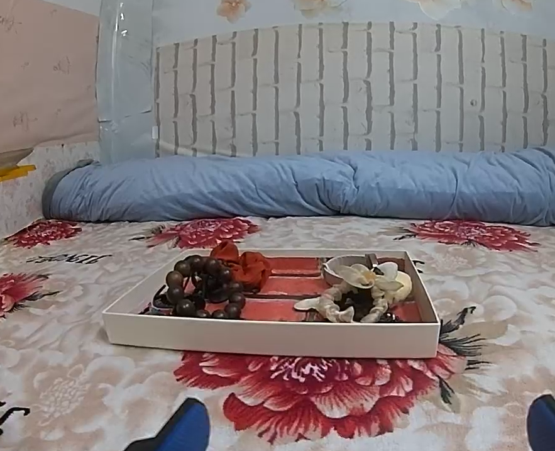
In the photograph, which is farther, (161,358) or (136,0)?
(136,0)

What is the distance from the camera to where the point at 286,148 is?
1378 millimetres

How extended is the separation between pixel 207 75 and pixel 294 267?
1093mm

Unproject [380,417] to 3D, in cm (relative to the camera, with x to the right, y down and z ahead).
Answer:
(6.9, 13.5, 24.3)

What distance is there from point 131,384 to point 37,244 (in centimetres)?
84.6

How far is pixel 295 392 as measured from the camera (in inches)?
11.06

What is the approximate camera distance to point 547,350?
0.284 metres

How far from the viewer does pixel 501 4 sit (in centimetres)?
107.5

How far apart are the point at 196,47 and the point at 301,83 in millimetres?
453

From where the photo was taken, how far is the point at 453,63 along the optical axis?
1.174m

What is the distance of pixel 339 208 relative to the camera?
3.063 ft

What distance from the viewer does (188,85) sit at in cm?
141.8

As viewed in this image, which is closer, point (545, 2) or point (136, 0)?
point (545, 2)

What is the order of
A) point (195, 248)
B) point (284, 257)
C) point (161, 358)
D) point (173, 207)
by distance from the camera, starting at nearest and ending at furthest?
1. point (161, 358)
2. point (284, 257)
3. point (195, 248)
4. point (173, 207)

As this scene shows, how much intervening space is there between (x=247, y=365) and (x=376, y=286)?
15.5cm

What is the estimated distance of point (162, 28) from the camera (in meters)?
1.395

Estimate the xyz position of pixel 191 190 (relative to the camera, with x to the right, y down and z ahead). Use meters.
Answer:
(-0.230, -0.095, 1.013)

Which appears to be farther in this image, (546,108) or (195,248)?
(546,108)

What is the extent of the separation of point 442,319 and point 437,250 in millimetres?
249

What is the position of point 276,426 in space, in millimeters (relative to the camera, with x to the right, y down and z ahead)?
(-5, 138, 244)

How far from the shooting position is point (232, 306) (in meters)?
0.407

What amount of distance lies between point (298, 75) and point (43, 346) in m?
1.196

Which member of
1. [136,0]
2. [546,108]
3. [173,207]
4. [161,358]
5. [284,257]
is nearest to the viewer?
[161,358]
